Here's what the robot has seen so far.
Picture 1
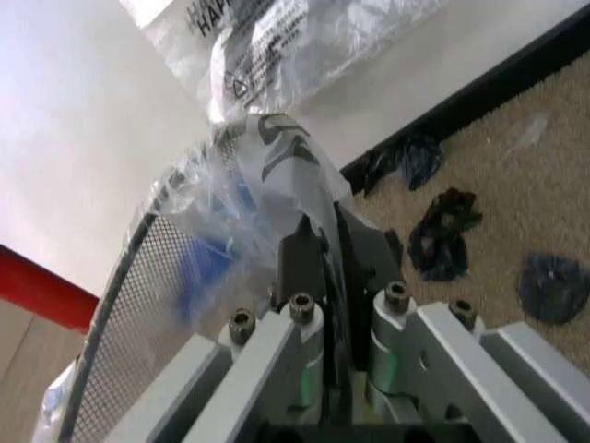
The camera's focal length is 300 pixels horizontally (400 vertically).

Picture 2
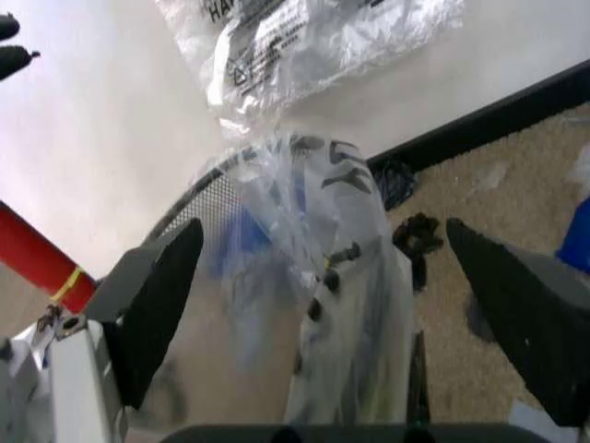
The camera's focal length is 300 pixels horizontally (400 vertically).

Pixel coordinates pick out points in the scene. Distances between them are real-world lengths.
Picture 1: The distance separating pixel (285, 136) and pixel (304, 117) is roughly 0.34 metres.
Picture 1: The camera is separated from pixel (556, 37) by 0.37 metres.
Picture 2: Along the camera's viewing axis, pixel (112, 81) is 0.49 metres out.
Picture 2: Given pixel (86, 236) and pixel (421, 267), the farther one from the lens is pixel (86, 236).
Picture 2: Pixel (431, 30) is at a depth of 0.32 metres.
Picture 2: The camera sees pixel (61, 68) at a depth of 0.49 metres.
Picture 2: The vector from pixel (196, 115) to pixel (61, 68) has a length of 0.22 metres.
